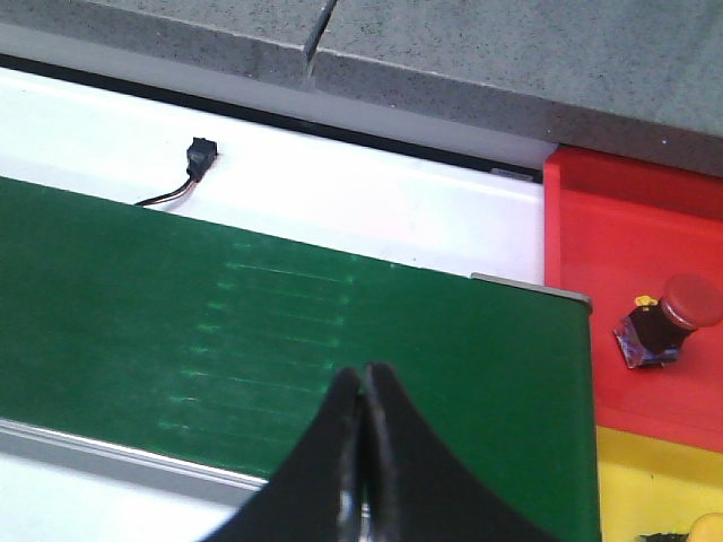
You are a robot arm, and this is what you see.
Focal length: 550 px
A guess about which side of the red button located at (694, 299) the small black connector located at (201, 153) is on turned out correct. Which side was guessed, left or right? left
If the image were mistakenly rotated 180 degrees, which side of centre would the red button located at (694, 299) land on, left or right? left
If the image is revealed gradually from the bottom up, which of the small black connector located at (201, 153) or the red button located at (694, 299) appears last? the small black connector
